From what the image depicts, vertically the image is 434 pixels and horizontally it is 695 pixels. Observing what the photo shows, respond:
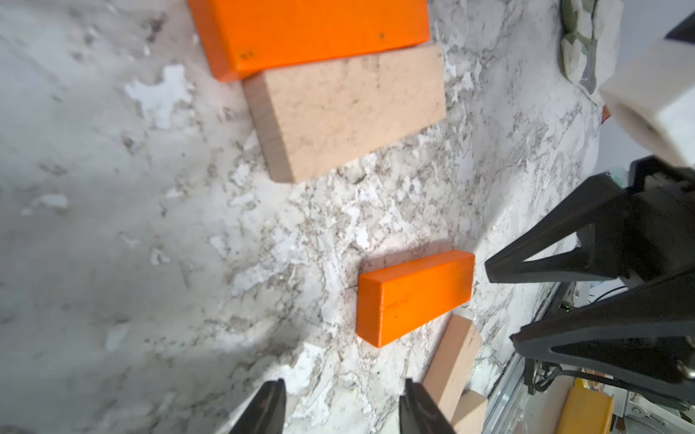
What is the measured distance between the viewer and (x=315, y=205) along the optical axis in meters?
0.11

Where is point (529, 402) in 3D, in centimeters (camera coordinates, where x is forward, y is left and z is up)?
(35.9, -23.2, -22.3)

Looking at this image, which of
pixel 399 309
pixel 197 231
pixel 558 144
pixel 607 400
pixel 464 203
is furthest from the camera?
pixel 607 400

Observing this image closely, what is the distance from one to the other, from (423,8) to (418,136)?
5.0 centimetres

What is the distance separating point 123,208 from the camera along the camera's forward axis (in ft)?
0.22

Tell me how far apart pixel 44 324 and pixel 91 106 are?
46 millimetres

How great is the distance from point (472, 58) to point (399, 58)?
92 millimetres

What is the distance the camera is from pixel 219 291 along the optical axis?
0.280 ft

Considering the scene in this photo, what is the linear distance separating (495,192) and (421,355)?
13.0cm

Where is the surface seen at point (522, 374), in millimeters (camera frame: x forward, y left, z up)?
(334, -206, -175)

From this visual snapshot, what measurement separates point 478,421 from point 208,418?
0.22 m

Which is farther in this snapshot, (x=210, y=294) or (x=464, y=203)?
(x=464, y=203)

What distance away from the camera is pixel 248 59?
0.233 ft

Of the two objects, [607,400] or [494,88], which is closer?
[494,88]

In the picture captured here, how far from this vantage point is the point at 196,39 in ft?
0.25

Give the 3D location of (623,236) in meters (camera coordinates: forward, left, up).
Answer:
(0.152, -0.143, -0.010)

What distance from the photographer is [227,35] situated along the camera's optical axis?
0.07 meters

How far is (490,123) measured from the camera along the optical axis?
0.20m

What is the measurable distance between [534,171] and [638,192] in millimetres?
132

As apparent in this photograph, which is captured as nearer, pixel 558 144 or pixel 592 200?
pixel 592 200

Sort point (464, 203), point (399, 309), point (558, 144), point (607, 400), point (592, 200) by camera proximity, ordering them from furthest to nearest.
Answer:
point (607, 400) > point (558, 144) > point (464, 203) > point (592, 200) > point (399, 309)

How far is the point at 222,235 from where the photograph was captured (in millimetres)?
84

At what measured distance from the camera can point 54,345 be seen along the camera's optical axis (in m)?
0.06
